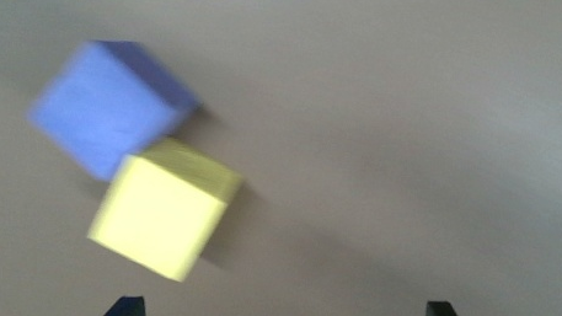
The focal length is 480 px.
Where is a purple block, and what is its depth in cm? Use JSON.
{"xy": [110, 108], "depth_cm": 27.7}
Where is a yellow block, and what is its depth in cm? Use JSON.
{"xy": [165, 214], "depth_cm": 28.9}
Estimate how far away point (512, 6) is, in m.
0.315
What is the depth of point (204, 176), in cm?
31.0
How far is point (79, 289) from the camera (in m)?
0.367
